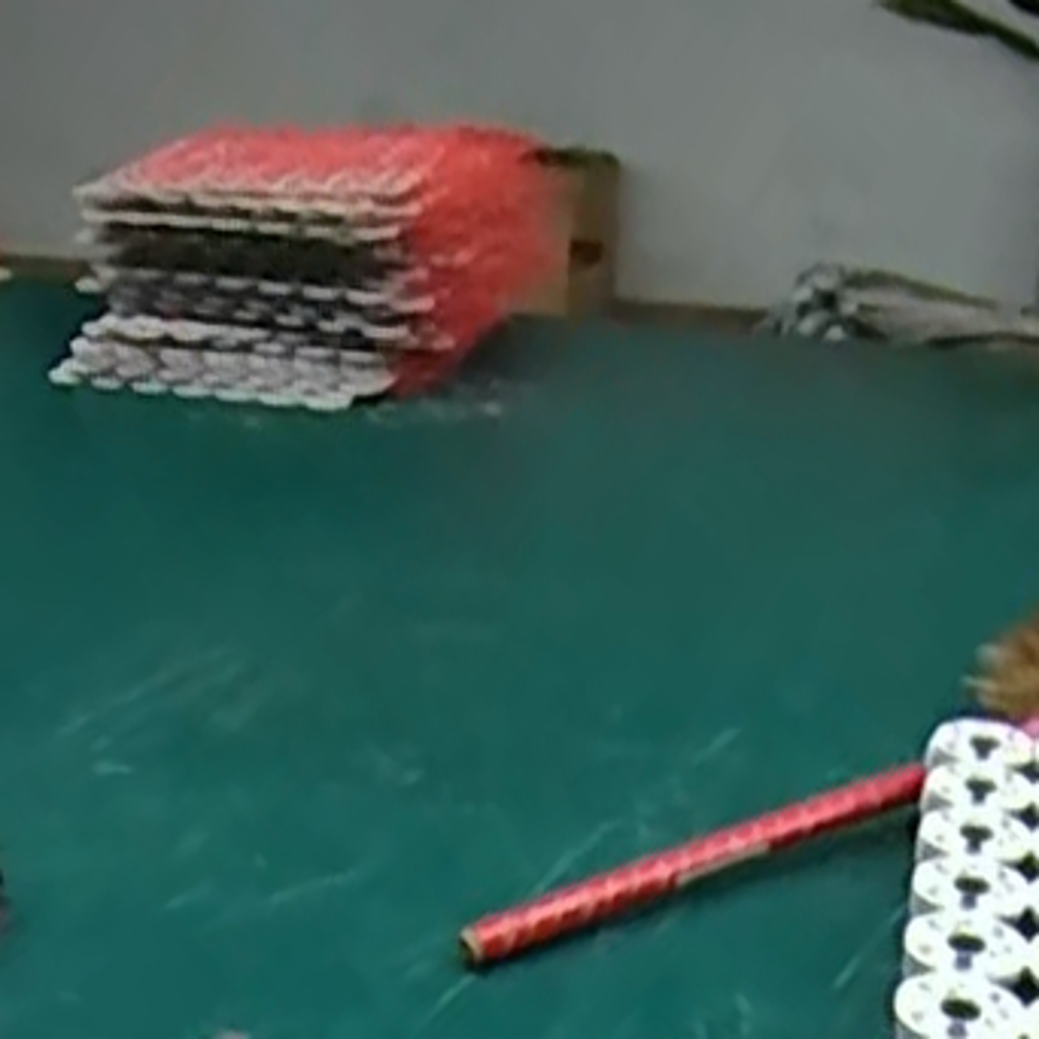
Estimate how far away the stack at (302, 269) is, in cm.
117.5
